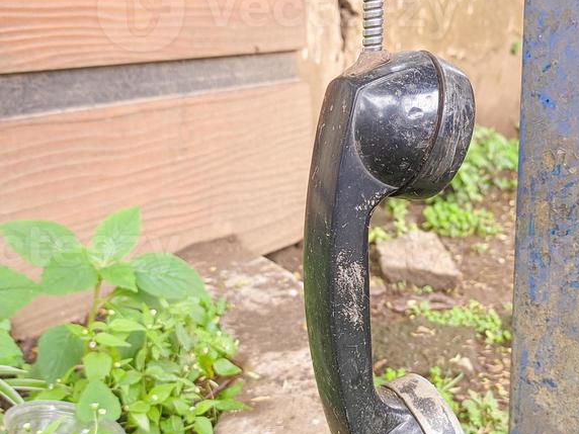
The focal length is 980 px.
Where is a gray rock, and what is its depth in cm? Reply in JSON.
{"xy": [418, 261], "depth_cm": 93.3}
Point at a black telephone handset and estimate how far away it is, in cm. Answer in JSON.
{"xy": [345, 189], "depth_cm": 42.5}
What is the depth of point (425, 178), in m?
0.427
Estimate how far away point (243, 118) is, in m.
0.759
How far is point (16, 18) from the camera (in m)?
0.613
